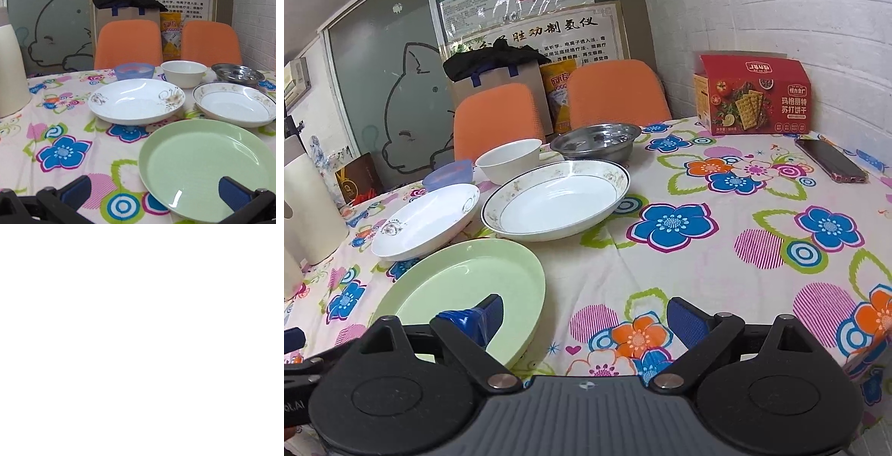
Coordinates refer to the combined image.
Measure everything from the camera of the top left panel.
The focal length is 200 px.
* **the floral tablecloth at <64, 152> or point <241, 2> farther away:** point <241, 2>
* **the pale green plate at <208, 166> camera distance:** 9.3 inches
* **camera-to-point <171, 22> distance:** 51.8 inches
